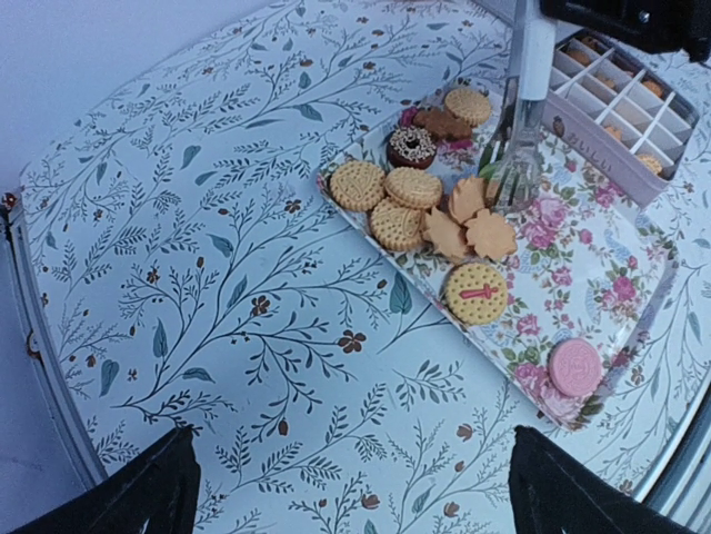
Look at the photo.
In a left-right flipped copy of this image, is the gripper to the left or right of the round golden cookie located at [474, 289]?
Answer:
right
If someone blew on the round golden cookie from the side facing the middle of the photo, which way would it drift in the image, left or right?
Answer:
right
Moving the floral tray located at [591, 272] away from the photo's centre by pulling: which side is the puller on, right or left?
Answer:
right
